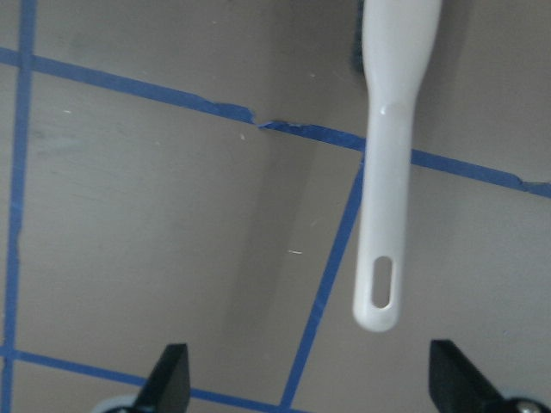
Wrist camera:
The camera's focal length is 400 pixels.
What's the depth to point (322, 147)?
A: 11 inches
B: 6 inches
A
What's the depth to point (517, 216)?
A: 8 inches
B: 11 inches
B
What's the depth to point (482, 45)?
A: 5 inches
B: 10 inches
B
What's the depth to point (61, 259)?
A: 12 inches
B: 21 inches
A
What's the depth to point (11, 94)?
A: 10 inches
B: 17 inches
A
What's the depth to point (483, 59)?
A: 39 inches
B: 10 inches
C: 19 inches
B
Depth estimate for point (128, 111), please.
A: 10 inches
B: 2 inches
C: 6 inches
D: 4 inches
A
